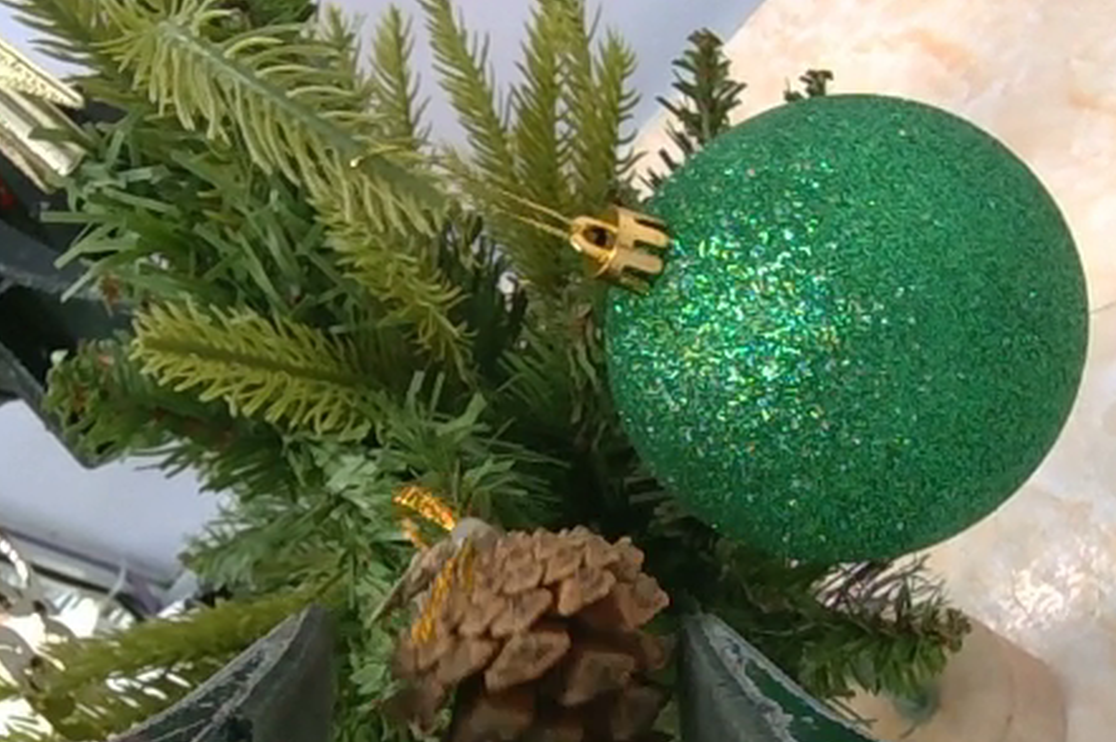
Would a person carrying the green glitter ball over to the pine cone have to move it toward the right or the left side of the photo?
Left

can you tell me if the pine cone is down or up from the green glitter ball in the picture?
Down

Is the green glitter ball less than 0.03m in width?
No

